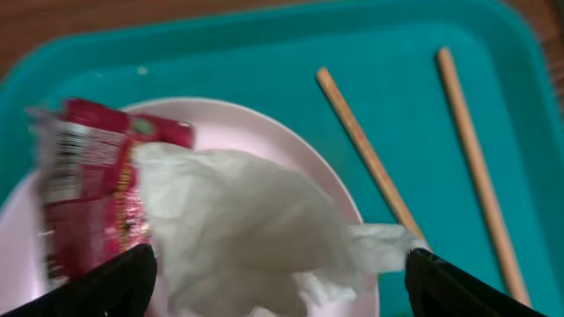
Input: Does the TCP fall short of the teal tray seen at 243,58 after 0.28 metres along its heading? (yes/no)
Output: No
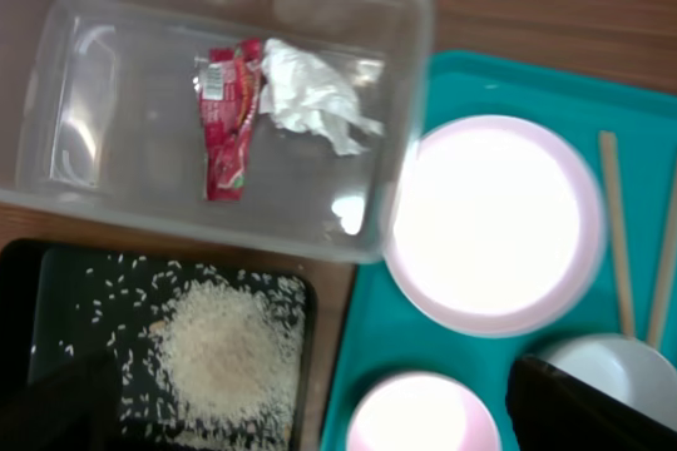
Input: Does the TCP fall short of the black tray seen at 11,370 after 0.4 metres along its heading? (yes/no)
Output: No
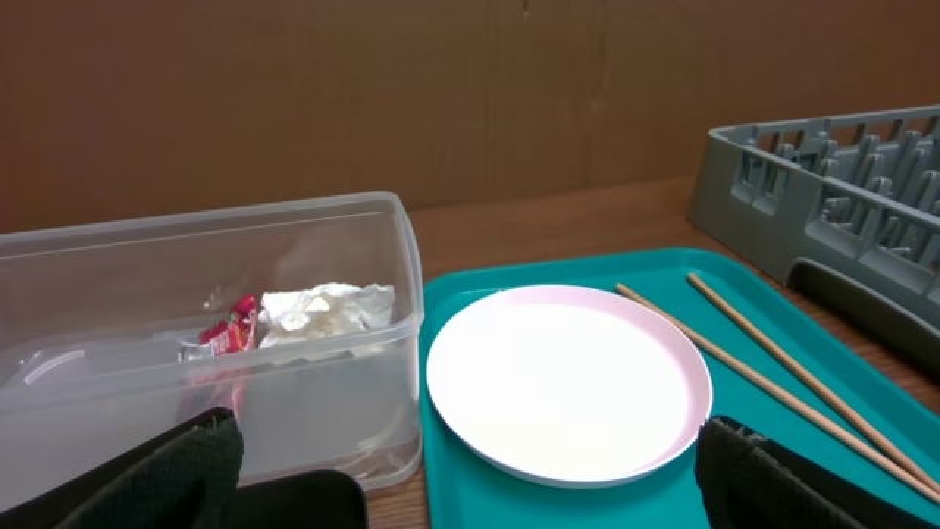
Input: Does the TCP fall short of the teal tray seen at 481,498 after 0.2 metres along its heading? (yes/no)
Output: No
